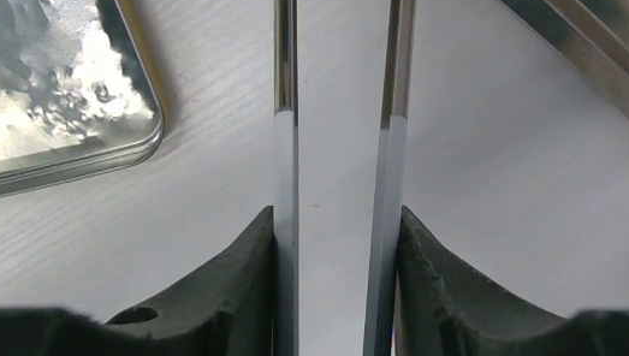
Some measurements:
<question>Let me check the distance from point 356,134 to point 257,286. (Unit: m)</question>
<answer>about 0.128 m</answer>
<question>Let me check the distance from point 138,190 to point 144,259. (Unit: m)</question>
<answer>about 0.036 m</answer>
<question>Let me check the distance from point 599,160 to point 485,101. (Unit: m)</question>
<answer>about 0.059 m</answer>
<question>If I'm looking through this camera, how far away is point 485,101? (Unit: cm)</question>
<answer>about 20.9 cm</answer>
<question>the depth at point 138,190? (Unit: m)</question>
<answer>about 0.233 m</answer>
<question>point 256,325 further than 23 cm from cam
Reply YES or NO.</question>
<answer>NO</answer>
